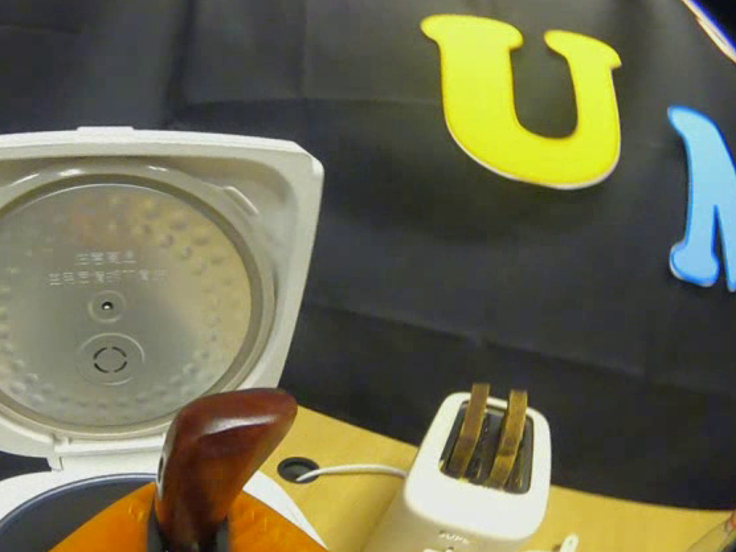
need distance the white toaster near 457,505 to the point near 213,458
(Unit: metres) 0.243
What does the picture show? An open white rice cooker and a white toaster holding two slices sit on a pale wooden table, with a dark cloth and colourful letters behind them and an orange object with a dark reddish-brown tip in the foreground.
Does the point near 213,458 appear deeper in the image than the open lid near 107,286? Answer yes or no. No
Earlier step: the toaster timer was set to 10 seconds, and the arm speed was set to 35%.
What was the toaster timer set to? 10 seconds
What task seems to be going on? Possibly something with the open cooker
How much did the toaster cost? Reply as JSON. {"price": null, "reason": "can't tell from the photo"}
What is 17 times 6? 17 times 6 is 102.
